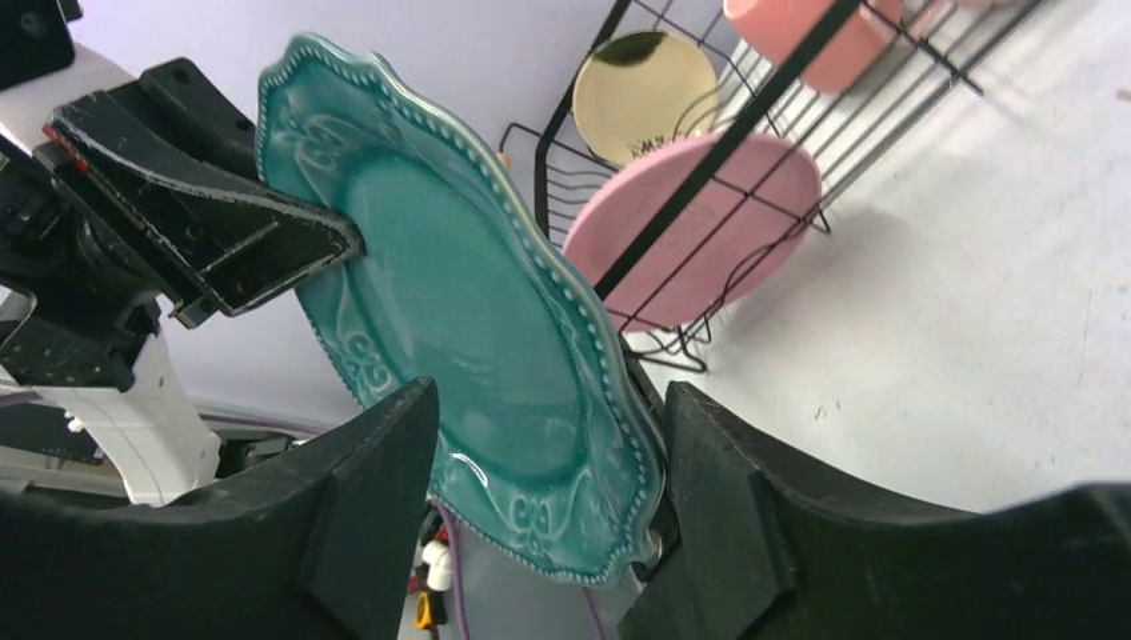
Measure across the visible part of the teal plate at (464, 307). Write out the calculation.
True size ≈ 18.9 cm
Edges: (274, 66), (631, 561)
Size in pixels = √((631 - 274)² + (561 - 66)²) = 610 px
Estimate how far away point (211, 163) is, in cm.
24.7
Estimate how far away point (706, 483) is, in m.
0.109
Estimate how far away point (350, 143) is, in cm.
19.3
